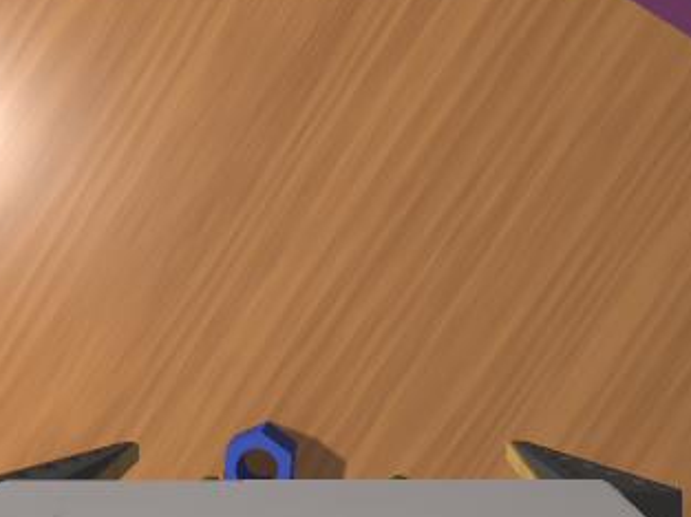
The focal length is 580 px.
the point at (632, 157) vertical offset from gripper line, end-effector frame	Up 98 mm
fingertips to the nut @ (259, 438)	131 mm
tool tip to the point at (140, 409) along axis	140 mm
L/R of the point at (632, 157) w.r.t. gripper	Right
